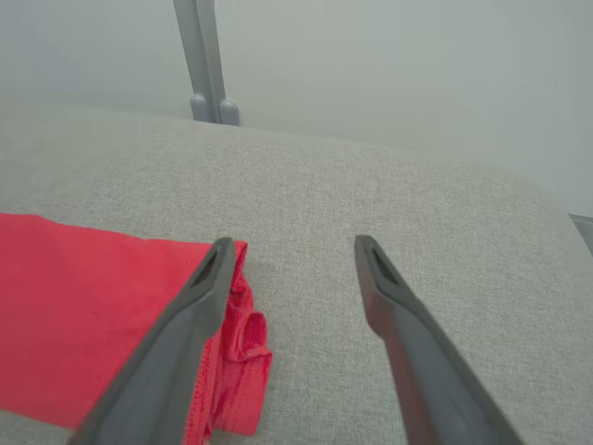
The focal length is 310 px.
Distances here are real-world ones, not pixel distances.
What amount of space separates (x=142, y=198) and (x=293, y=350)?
0.194m

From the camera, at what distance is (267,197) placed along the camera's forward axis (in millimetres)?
292

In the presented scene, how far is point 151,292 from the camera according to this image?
20.3 cm

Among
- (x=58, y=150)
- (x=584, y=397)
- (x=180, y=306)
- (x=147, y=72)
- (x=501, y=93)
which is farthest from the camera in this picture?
(x=147, y=72)

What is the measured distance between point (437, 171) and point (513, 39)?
0.328 meters

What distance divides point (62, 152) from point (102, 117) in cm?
7.9

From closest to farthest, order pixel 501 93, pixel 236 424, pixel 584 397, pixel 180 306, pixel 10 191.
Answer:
pixel 180 306, pixel 236 424, pixel 584 397, pixel 10 191, pixel 501 93

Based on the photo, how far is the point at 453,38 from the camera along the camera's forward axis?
1.633 ft

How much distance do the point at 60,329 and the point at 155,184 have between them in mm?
153

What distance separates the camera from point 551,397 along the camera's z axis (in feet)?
0.664

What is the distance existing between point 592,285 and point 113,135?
505 mm

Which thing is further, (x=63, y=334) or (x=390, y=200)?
(x=390, y=200)

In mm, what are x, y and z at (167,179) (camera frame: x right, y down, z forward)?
(-129, -43, 299)

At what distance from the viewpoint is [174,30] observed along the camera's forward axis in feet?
1.843

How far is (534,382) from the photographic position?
0.684 feet

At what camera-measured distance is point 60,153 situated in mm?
316

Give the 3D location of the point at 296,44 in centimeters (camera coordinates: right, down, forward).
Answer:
(0.1, -32.1, 54.3)

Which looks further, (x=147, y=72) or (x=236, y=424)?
(x=147, y=72)

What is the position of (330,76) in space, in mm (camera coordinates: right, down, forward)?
(64, -277, 579)

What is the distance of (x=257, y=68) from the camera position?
1.930 ft

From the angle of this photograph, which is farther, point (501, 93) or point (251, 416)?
point (501, 93)

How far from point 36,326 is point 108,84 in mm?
679

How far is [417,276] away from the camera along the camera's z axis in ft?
0.824
